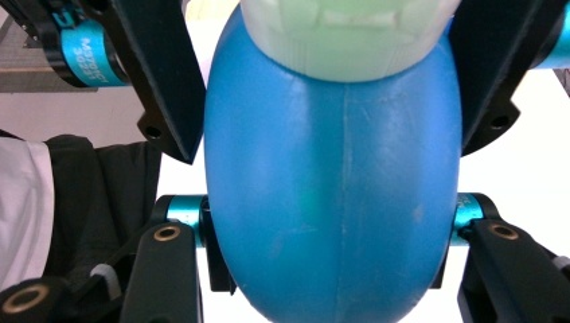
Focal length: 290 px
The camera sees the surface at 19,160 at a depth of 35 cm.
The depth of the surface at 451,271 is 32 cm.
Comparing the surface at 90,194 with the surface at 30,276, the nearer to the camera is the surface at 30,276.
Looking at the surface at 522,125 and the surface at 276,238, the camera sits closer to the surface at 276,238.
